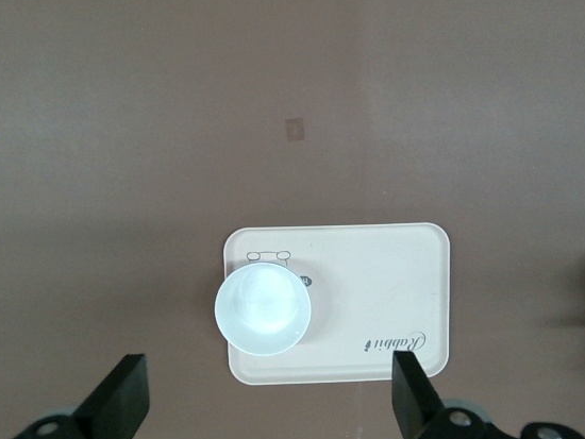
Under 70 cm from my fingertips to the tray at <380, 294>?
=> Yes.
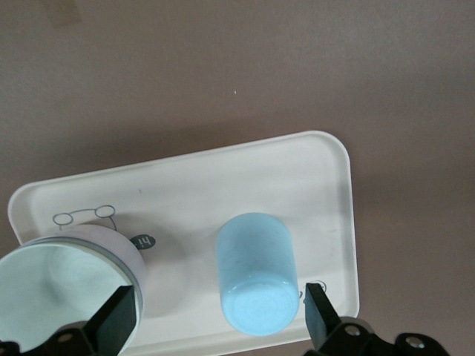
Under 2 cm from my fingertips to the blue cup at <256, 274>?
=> No.
